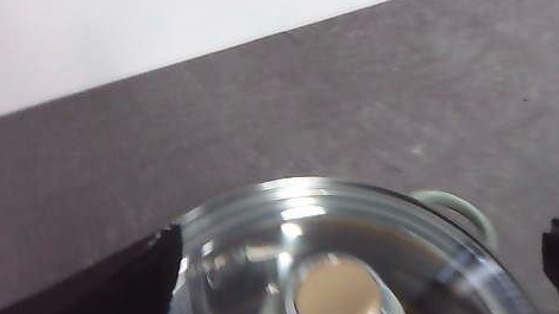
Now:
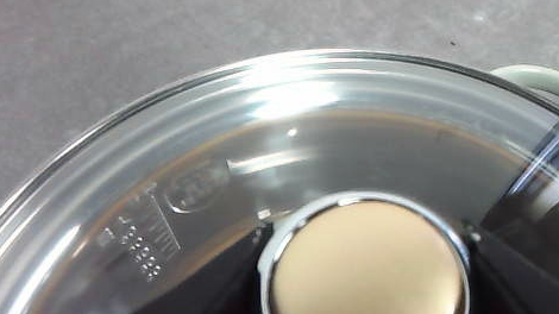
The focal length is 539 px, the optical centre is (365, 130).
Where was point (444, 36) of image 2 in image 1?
[390, 164]
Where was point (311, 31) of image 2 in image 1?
[291, 158]
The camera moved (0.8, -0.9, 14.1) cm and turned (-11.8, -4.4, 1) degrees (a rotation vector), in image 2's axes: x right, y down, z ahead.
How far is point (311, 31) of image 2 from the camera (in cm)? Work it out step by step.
In image 1: (291, 158)
Lens distortion: small
With the camera's turn undone = (291, 158) rotated by (11.8, 4.4, -1) degrees = (332, 47)
Disparity in x = 332 − 311 = 21 px
Pixels from centre = 332 − 365 = -33 px
Depth = (focal length × move right − pixels from centre × move ahead) ÷ disparity = (539 × 0.8 − (-33) × 14.1) ÷ 21 = (431.2 − (-465.3)) ÷ 21 = 896.5 ÷ 21 = 42.7 cm
